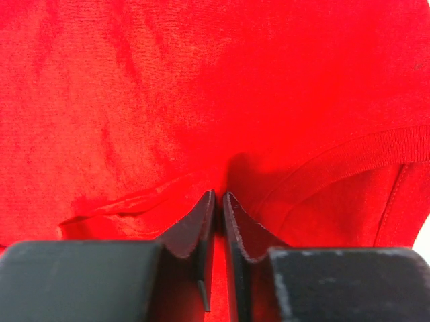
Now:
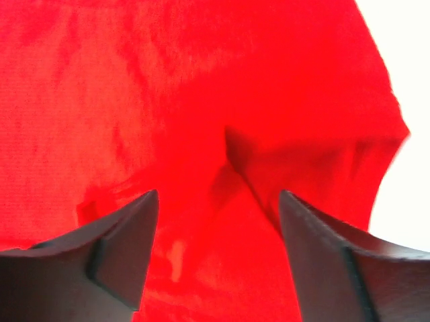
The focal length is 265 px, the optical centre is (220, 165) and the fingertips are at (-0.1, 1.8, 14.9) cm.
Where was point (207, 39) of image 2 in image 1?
[213, 24]
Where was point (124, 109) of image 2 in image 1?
[114, 108]
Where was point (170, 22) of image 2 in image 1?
[168, 3]
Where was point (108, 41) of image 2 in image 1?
[95, 25]
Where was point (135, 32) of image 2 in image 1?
[126, 14]
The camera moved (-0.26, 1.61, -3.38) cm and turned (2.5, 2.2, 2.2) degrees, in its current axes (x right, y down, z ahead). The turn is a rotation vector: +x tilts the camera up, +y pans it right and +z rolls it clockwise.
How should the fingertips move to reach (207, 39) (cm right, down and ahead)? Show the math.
Match in image 1: (213, 24)
Lens distortion: small
Corrected for the turn = (213, 24) rotated by (-2.5, -2.2, -2.2) degrees = (198, 39)
Parallax in x = 198 − 207 = -9 px, too small to triangulate
Depth by eye ≈ 17.2 cm
Right of the camera = (x − centre x) × depth ÷ focal length = (207 − 220) × 17.2 ÷ 265 = -0.8 cm
Down from the camera = (y − centre y) × depth ÷ focal length = (39 − 165) × 17.2 ÷ 265 = -8.2 cm
Offset = (right, down, depth) − fingertips = (-0.8, -8.2, 17.2) − (-0.1, 1.8, 14.9) = (-0.7, -10.0, 2.3) cm
Between the fingers? no
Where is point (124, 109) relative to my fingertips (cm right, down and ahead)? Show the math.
Match in image 1: (114, 108)
Lens distortion: small
Corrected for the turn = (114, 108) rotated by (-2.5, -2.2, -2.2) degrees = (101, 123)
Parallax in x = 101 − 124 = -23 px
Pixels from centre = 101 − 220 = -119 px
Depth = (focal length × move right − pixels from centre × move ahead) ÷ parallax = (265 × (-0.26) − (-119) × (-3.38)) ÷ (-23) = (-68.9 − 402.22) ÷ (-23) = -471.12 ÷ (-23) = 20.5 cm
Right of the camera = (x − centre x) × depth ÷ focal length = (124 − 220) × 20.5 ÷ 265 = -7.4 cm
Down from the camera = (y − centre y) × depth ÷ focal length = (109 − 165) × 20.5 ÷ 265 = -4.3 cm
Offset = (right, down, depth) − fingertips = (-7.4, -4.3, 20.5) − (-0.1, 1.8, 14.9) = (-7.3, -6.1, 5.6) cm
Between the fingers? no
